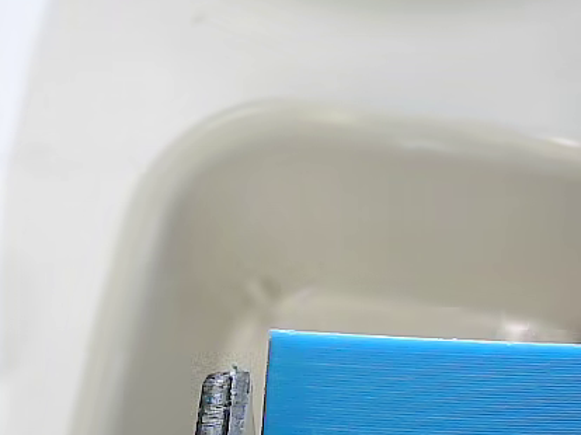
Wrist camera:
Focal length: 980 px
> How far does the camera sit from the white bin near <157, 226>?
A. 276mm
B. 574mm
A
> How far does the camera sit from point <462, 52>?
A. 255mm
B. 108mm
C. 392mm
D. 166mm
C
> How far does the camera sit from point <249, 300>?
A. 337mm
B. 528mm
A
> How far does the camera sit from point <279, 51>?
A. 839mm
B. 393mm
B
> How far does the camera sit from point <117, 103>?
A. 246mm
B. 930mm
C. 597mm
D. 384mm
D
